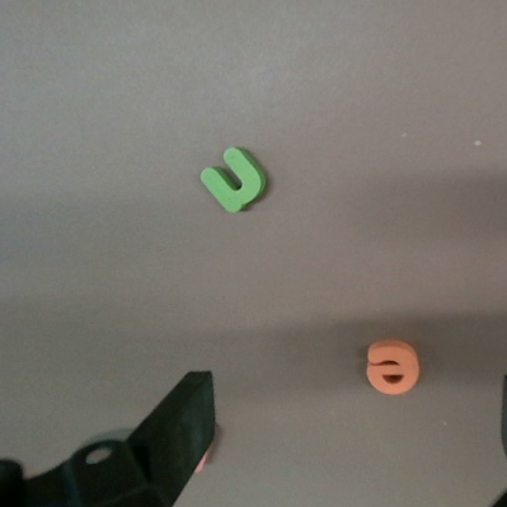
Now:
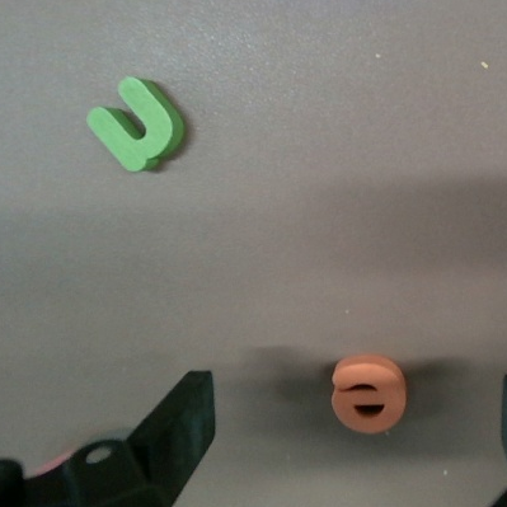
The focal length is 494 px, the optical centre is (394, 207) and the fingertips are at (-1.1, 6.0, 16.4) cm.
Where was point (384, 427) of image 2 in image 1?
[403, 390]
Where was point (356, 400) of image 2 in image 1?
[384, 371]
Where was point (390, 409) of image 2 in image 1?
[407, 377]
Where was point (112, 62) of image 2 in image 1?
[217, 135]
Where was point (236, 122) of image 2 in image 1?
[303, 176]
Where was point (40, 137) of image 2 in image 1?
[164, 188]
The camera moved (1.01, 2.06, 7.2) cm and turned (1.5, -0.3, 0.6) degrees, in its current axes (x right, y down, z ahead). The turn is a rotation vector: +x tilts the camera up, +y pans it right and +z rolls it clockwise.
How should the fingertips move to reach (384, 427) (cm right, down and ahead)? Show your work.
Same point in image 1: (403, 390)
Lens distortion: small
With the camera's turn undone = (403, 390) rotated by (-1.5, 0.3, -0.6) degrees = (408, 405)
Shift in x = 408 - 384 = 24 px
Pixels from centre = 408 - 394 = 14 px
Depth = (focal length * move right - pixels from centre * move ahead) / shift = (494 * 1.01 - 14 * 7.2) / 24 = (498.94 - 100.8) / 24 = 398.14 / 24 = 16.6 cm
Right of the camera = (x - centre x) * depth / focal length = (384 - 394) * 16.6 / 494 = -0.3 cm
Down from the camera = (y - centre y) * depth / focal length = (427 - 207) * 16.6 / 494 = 7.4 cm
From the fingertips = (right, down, depth) - fingertips = (-0.3, 7.4, 16.6) - (-1.1, 6.0, 16.4) = (0.8, 1.4, 0.2) cm
Between the fingers? maybe
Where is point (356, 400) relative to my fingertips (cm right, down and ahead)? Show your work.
Same point in image 1: (384, 371)
Lens distortion: small
With the camera's turn undone = (384, 371) rotated by (-1.5, 0.3, -0.6) degrees = (388, 386)
Shift in x = 388 - 356 = 32 px
Pixels from centre = 388 - 394 = -6 px
Depth = (focal length * move right - pixels from centre * move ahead) / shift = (494 * 1.01 - (-6) * 7.2) / 32 = (498.94 - (-43.2)) / 32 = 542.14 / 32 = 16.9 cm
Right of the camera = (x - centre x) * depth / focal length = (356 - 394) * 16.9 / 494 = -1.3 cm
Down from the camera = (y - centre y) * depth / focal length = (400 - 207) * 16.9 / 494 = 6.6 cm
From the fingertips = (right, down, depth) - fingertips = (-1.3, 6.6, 16.9) - (-1.1, 6.0, 16.4) = (-0.2, 0.6, 0.5) cm
Between the fingers? yes
